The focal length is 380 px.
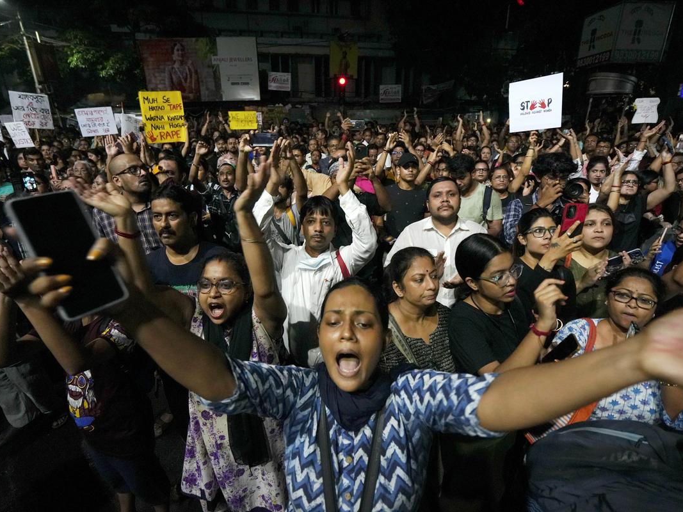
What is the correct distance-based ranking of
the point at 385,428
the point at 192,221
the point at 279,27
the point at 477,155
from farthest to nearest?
the point at 279,27 → the point at 477,155 → the point at 192,221 → the point at 385,428

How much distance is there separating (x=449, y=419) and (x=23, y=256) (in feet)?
14.8

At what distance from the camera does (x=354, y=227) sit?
291cm

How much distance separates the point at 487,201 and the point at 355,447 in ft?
14.2

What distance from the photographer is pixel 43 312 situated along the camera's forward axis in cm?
137

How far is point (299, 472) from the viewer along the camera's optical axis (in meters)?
1.30

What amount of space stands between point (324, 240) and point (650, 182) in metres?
5.00

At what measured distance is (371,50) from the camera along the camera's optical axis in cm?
2898

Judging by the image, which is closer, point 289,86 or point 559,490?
point 559,490

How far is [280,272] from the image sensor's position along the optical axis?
299 centimetres

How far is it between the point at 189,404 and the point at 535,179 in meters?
5.48

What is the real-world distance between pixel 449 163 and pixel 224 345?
381cm

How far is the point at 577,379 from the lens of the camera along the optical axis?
91cm

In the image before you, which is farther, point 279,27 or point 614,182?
point 279,27

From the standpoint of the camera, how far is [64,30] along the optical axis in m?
21.7

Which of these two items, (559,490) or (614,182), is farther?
(614,182)

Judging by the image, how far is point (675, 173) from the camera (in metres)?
5.77

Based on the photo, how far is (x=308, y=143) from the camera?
43.6 ft

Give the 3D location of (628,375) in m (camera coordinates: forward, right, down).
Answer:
(0.87, 0.67, 0.28)

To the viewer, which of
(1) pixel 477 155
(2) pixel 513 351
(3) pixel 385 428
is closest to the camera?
(3) pixel 385 428

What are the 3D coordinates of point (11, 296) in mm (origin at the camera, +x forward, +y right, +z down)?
(1140, -993, 120)

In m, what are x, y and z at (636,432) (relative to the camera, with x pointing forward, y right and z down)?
(1.49, 1.18, 0.71)

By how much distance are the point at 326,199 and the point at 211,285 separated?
4.43ft
